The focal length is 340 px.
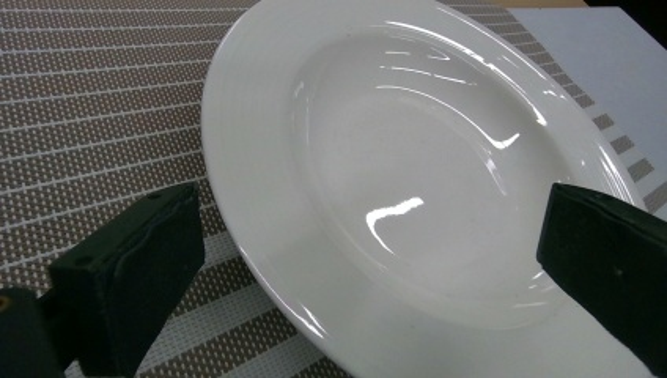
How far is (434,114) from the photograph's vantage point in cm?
19.6

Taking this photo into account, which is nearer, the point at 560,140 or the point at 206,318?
the point at 206,318

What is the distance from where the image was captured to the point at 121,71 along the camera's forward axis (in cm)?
15.1

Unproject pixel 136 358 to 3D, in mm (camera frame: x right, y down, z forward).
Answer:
(-37, 32, 63)

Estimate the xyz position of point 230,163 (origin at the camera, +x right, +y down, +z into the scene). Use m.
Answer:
(-0.033, -0.008, 0.108)

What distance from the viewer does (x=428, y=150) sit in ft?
0.60

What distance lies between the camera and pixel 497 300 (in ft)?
0.47

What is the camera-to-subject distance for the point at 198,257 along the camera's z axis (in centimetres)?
8.8

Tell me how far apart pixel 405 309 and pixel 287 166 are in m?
0.06

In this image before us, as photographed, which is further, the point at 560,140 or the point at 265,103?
the point at 560,140

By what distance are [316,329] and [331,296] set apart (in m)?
0.01

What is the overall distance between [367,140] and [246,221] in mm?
88

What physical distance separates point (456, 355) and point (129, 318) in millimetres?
93

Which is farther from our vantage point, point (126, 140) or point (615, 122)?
point (615, 122)

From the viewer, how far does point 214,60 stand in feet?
0.41

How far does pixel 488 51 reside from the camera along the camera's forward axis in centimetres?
20.6

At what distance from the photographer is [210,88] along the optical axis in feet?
0.39
